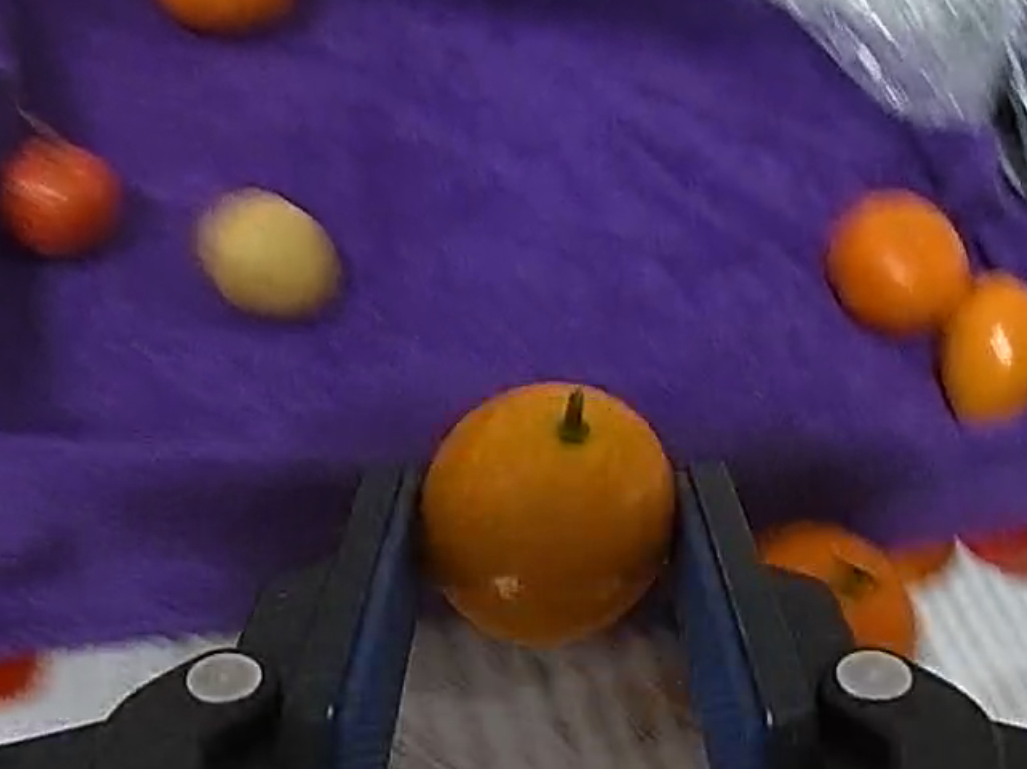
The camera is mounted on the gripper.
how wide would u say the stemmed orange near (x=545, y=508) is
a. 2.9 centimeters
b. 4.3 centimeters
a
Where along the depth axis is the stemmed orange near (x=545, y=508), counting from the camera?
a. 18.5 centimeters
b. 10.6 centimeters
b
